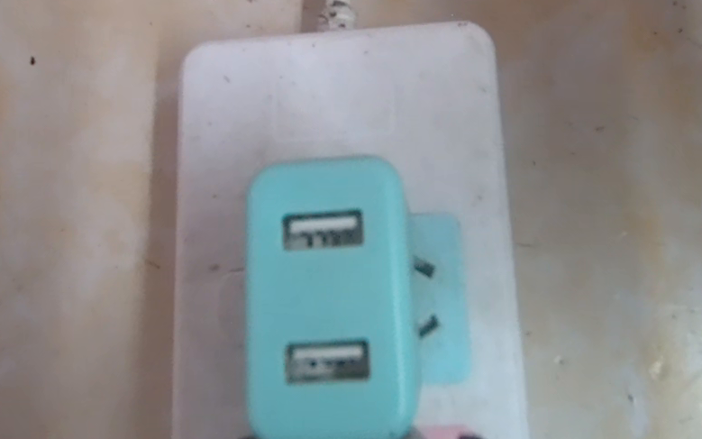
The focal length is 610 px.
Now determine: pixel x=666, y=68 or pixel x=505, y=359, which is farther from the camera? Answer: Pixel x=666, y=68.
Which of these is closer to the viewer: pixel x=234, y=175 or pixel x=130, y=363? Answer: Pixel x=234, y=175.
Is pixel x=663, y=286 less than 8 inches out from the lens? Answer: Yes.
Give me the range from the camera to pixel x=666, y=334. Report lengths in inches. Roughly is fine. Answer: Around 6 inches.
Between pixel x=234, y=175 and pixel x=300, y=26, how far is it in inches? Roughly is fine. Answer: Around 2 inches.
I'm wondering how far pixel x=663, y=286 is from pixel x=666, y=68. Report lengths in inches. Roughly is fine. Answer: Around 2 inches.
